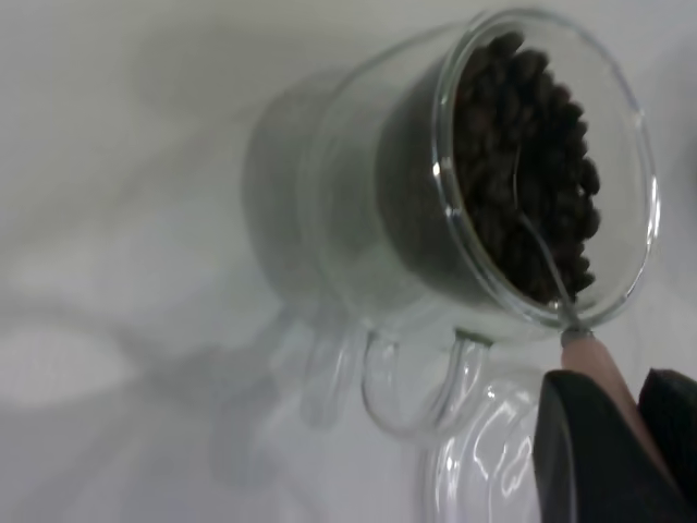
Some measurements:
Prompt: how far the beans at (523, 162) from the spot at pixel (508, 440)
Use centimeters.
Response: 12.9 centimeters

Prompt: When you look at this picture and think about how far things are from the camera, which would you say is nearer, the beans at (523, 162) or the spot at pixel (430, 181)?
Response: The spot at pixel (430, 181)

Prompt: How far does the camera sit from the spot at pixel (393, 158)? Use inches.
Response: 7.2 inches

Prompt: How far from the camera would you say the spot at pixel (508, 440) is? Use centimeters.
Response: 27.2 centimeters

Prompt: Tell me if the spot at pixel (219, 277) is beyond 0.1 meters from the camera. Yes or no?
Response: Yes

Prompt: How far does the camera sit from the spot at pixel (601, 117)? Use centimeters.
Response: 33.1 centimeters

